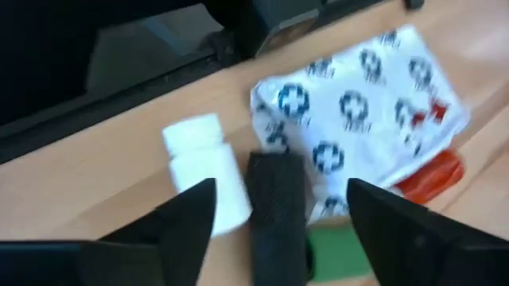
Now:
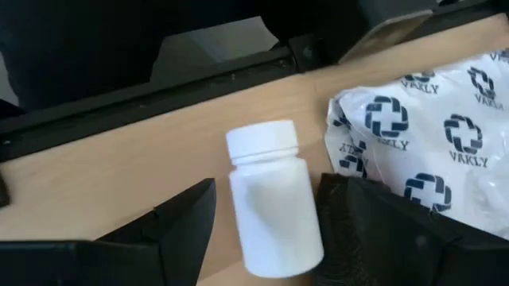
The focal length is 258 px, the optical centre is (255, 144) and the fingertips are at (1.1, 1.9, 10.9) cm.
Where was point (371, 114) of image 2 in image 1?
[282, 99]
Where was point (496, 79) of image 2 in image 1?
[382, 58]
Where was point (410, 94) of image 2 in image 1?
[312, 79]
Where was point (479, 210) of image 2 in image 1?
[365, 163]
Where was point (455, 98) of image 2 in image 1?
[346, 79]
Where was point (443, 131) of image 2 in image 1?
[338, 107]
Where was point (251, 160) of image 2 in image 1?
[184, 149]
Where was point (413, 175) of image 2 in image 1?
[316, 144]
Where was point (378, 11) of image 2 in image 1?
[272, 18]
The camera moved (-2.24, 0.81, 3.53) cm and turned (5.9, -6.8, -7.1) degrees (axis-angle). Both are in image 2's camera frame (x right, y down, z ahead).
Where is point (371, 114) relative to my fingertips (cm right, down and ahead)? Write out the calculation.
In image 1: (282, 99)
Lens distortion: small
With the camera's turn undone = (282, 99) rotated by (-5.9, 6.8, 7.1) degrees = (317, 131)
Parallax in x = 317 − 371 = -54 px
Pixels from centre = 317 − 255 = 62 px
Depth = (focal length × move right − pixels from centre × move ahead) ÷ parallax = (258 × (-2.24) − 62 × 3.53) ÷ (-54) = (-577.92 − 218.86) ÷ (-54) = -796.78 ÷ (-54) = 14.8 cm
Right of the camera = (x − centre x) × depth ÷ focal length = (371 − 255) × 14.8 ÷ 258 = 6.7 cm
Down from the camera = (y − centre y) × depth ÷ focal length = (114 − 144) × 14.8 ÷ 258 = -1.7 cm
From the fingertips = (right, down, depth) − fingertips = (6.7, -1.7, 14.8) − (1.1, 1.9, 10.9) = (5.6, -3.6, 3.9) cm
Would the fingertips close on that exact spot? no
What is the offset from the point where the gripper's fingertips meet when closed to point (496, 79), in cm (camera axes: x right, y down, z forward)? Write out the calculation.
In image 1: (382, 58)
Lens distortion: small
With the camera's turn undone = (382, 58) rotated by (-5.9, 6.8, 7.1) degrees = (427, 100)
Parallax in x = 427 − 496 = -69 px
Pixels from centre = 427 − 255 = 172 px
Depth = (focal length × move right − pixels from centre × move ahead) ÷ parallax = (258 × (-2.24) − 172 × 3.53) ÷ (-69) = (-577.92 − 607.16) ÷ (-69) = -1185.08 ÷ (-69) = 17.2 cm
Right of the camera ≈ 16.3 cm
Down from the camera ≈ -4.3 cm
From the fingertips = (right, down, depth) − fingertips = (16.3, -4.3, 17.2) − (1.1, 1.9, 10.9) = (15.2, -6.2, 6.3) cm
Would the fingertips close on that exact spot? no
